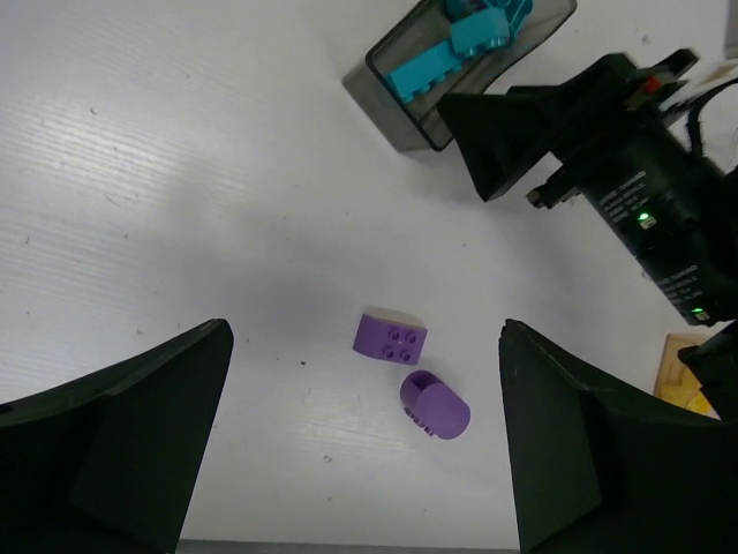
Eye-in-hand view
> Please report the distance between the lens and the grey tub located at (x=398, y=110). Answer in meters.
It's 0.305 meters away.
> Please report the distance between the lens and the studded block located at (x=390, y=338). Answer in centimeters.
About 37.2 centimeters from the camera.
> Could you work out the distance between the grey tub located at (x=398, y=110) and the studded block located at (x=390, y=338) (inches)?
Best guess: 6.9 inches.
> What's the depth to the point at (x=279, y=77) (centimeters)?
It's 32.3 centimeters away.
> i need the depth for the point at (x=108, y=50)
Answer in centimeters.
Roughly 28.3 centimeters from the viewpoint.
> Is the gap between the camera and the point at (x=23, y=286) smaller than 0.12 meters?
no
